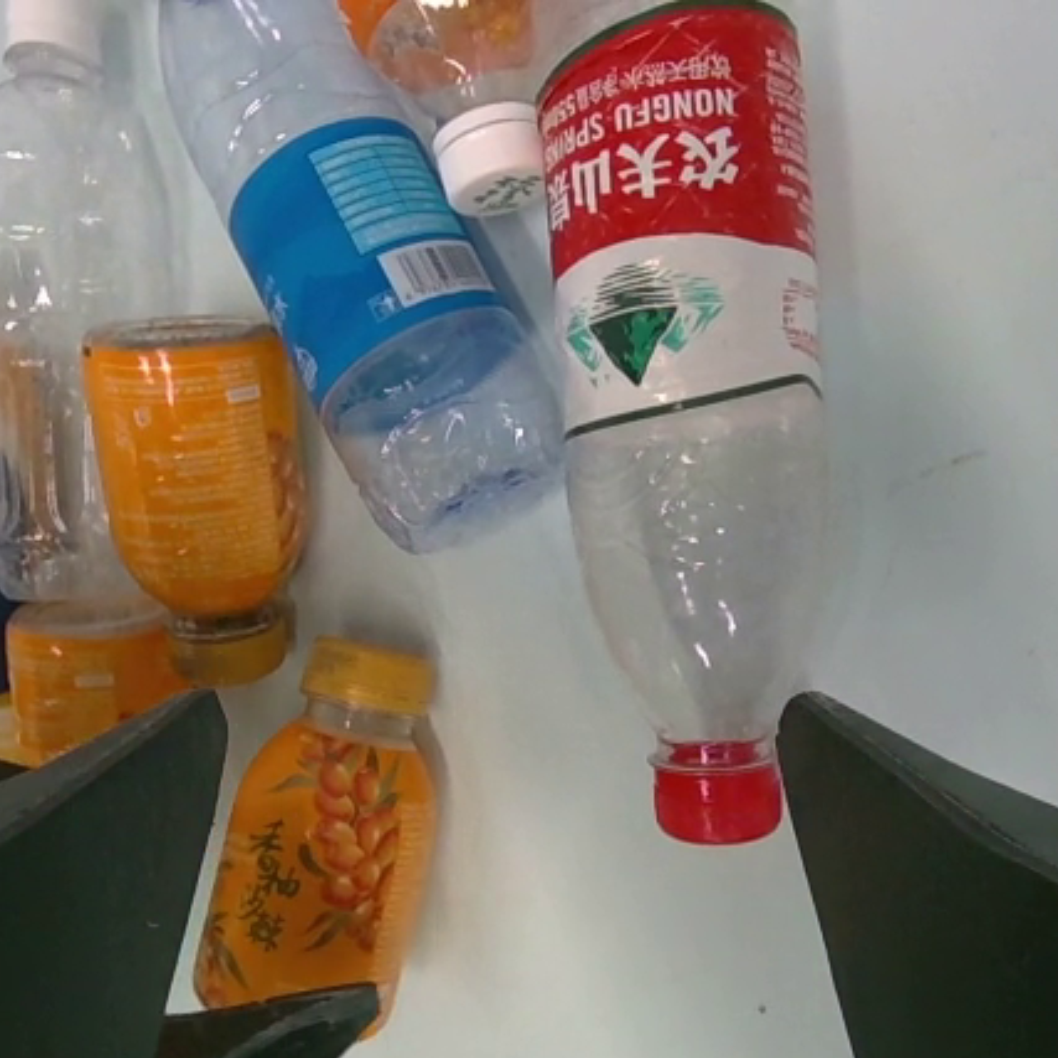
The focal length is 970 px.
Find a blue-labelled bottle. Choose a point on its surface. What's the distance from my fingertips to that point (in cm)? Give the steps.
Where the fingertips would meet: at (499, 711), depth ≈ 14.9 cm
Blue-labelled bottle: at (415, 360), depth ≈ 24.9 cm
Forward = object depth - fingertip depth = 24.9 - 14.9 = 10.0 cm
Right of the fingertips ≈ -2.2 cm
Down from the fingertips ≈ -7.9 cm
Total distance = sqrt(forward^2 + right^2 + down^2) = sqrt(10.0^2 + (-2.2)^2 + (-7.9)^2) = 12.9 cm
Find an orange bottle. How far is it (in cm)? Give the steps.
Position in the image: (333, 816)
Edge pixels: (234, 813), (427, 859)
Apparent span = sqrt((427 - 234)^2 + (859 - 813)^2) = 198 px
Physical span ≈ 6.0 cm
Depth = focal length * physical span / apparent span = 970 * 6.0 / 198 = 29.4 cm
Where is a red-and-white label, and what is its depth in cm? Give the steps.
Position in the image: (675, 130)
Edge pixels: (552, 223), (811, 201)
Apparent span = sqrt((811 - 552)^2 + (223 - 201)^2) = 260 px
Physical span ≈ 5.8 cm
Depth = focal length * physical span / apparent span = 970 * 5.8 / 260 = 21.6 cm
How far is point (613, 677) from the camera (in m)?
0.291
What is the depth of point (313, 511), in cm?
34.0
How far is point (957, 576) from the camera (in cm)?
24.1
